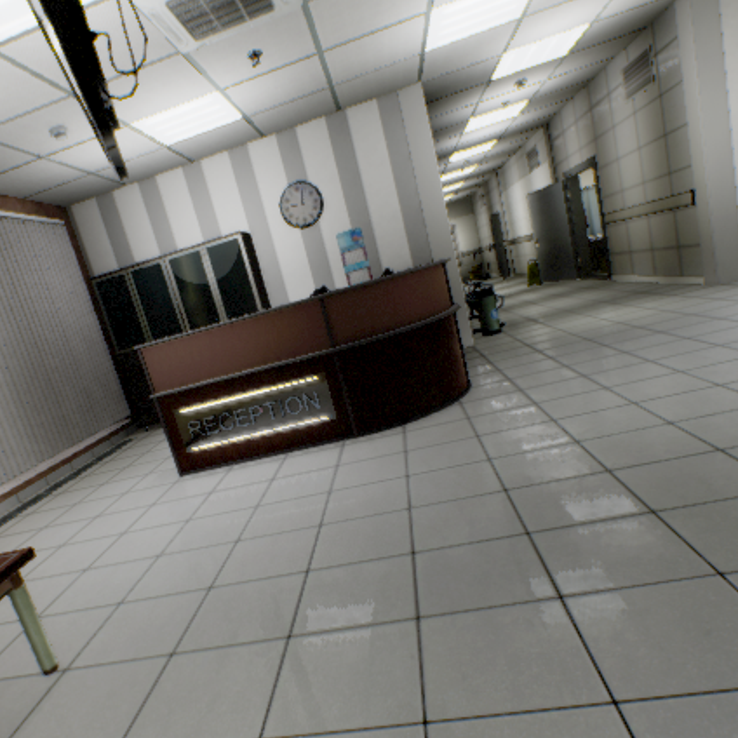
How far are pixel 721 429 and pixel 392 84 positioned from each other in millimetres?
5571

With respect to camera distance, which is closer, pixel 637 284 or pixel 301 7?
pixel 301 7

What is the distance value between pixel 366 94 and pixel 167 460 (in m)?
4.91

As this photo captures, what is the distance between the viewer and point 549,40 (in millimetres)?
7352

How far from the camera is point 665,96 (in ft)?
26.4

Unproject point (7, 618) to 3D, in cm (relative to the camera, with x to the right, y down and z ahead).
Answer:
(-196, 136, 269)

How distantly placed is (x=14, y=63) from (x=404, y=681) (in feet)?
15.2

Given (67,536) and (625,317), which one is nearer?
(67,536)

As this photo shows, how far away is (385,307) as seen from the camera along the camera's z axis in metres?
4.54

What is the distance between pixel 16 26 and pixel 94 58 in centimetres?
218

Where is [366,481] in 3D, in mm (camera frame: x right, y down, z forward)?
(-32, 736, 3552)

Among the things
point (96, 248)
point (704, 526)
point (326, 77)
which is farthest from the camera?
point (96, 248)

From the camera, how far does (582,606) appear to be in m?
1.89

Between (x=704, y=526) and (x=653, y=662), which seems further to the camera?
(x=704, y=526)

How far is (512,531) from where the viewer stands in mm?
2497

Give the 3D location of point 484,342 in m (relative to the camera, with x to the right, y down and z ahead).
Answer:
(1.51, -0.31, 7.85)

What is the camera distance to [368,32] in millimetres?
5377

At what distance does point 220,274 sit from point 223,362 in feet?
10.0

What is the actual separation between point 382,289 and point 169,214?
4.52 metres

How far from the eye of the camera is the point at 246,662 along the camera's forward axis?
193 cm

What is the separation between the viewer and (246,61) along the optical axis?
5.11 metres

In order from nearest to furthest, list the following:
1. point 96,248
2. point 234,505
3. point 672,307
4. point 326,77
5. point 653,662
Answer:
point 653,662 → point 234,505 → point 326,77 → point 672,307 → point 96,248

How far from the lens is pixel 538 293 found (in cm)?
1228
